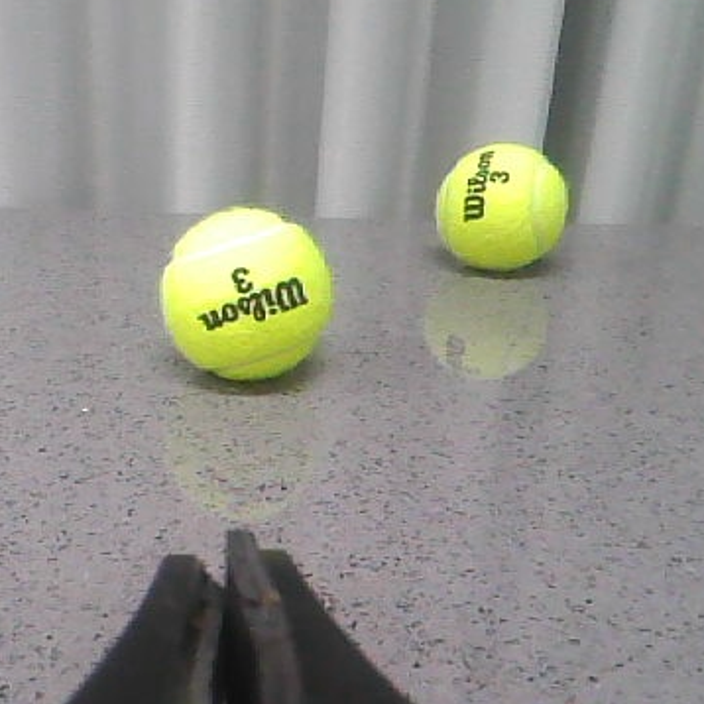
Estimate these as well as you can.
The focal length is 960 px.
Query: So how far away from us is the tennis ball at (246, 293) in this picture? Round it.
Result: 14 inches
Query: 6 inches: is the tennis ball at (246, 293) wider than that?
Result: No
